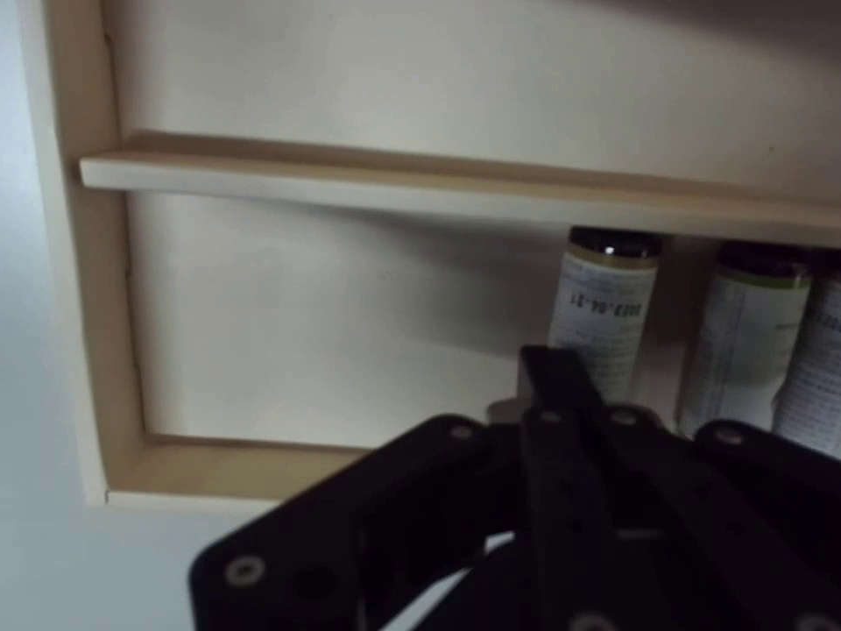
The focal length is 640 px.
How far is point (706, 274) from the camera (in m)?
0.183
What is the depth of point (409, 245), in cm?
17.7
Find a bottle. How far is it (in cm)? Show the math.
Pixel: (610, 264)
Edge pixels: (555, 301), (644, 321)
Size in pixels = sqrt((644 - 555)**2 + (321 - 301)**2) = 91 px
True size ~ 2.3 cm
Depth = focal length * true size / size in pixels = 640 * 2.3 / 91 = 16.2 cm
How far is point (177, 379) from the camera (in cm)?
19.0
